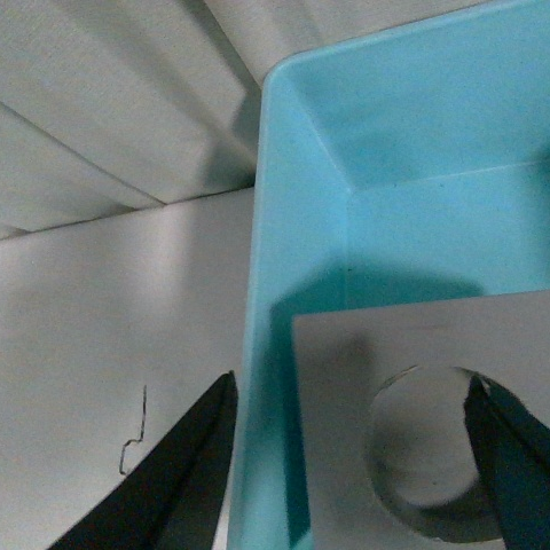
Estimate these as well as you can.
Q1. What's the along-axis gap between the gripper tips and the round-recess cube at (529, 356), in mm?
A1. 32mm forward.

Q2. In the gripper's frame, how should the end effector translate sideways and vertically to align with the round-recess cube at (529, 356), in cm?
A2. The sideways and vertical offset from the gripper's axis to the round-recess cube at (529, 356) is 6.2cm right and 2.1cm down.

